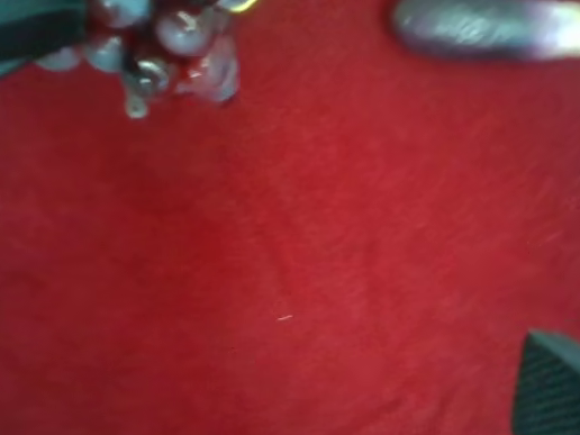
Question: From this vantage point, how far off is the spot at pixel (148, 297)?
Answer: roughly 18.3 in

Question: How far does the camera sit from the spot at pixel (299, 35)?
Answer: roughly 19.1 in

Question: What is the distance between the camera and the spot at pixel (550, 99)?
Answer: roughly 18.6 in

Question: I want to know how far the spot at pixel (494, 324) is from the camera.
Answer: roughly 17.7 in

